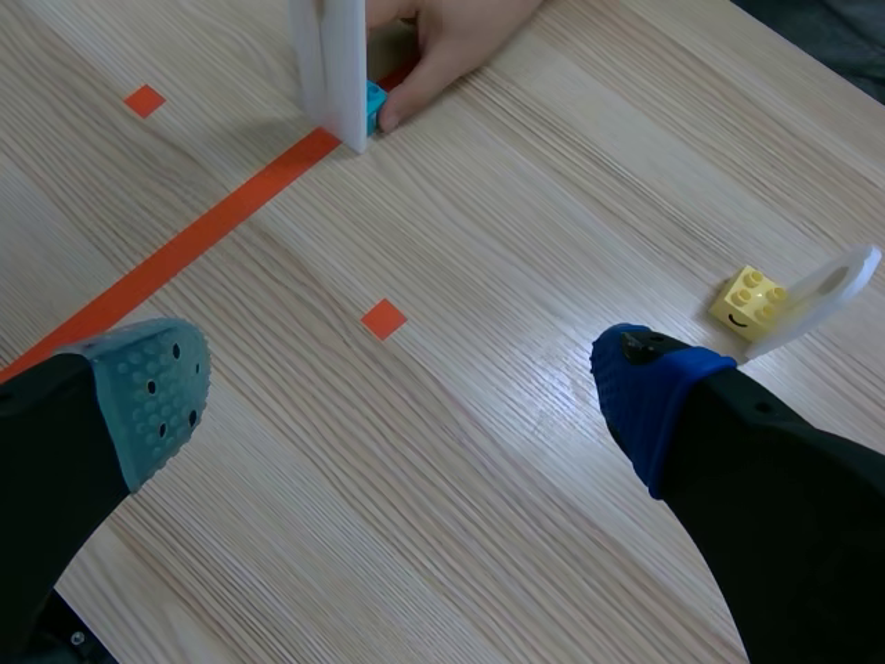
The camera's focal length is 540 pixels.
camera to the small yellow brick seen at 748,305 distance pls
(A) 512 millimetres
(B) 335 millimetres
(B) 335 millimetres
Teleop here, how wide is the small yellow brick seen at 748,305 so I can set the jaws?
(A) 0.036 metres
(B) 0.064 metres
(A) 0.036 metres
